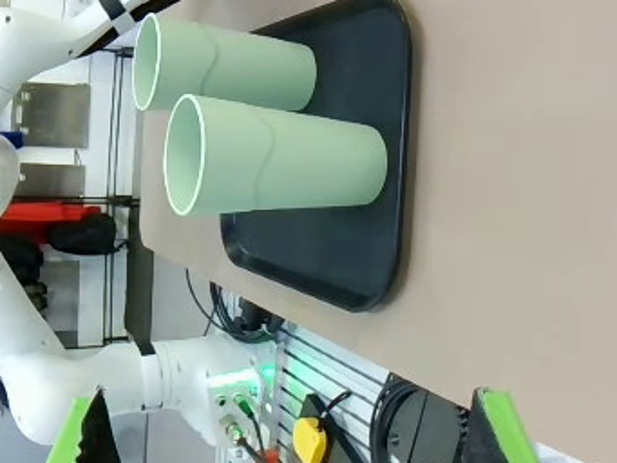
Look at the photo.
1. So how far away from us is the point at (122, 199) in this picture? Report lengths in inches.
167
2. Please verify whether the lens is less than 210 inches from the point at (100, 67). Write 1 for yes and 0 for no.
1
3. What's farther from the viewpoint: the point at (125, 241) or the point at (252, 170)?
point at (125, 241)
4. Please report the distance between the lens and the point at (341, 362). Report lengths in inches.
33
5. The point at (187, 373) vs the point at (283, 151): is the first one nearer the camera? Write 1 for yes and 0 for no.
0
